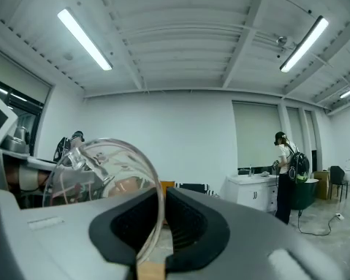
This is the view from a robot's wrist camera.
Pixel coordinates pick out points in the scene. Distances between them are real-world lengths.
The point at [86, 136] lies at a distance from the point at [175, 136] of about 7.6 ft.
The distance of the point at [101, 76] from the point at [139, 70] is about 3.2 ft.
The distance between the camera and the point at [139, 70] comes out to 6.4 ft.
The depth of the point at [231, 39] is 4.1 ft.
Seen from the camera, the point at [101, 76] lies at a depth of 6.7 ft.
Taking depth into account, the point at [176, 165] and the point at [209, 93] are 5.9 ft apart.
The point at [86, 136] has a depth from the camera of 7.8 ft.
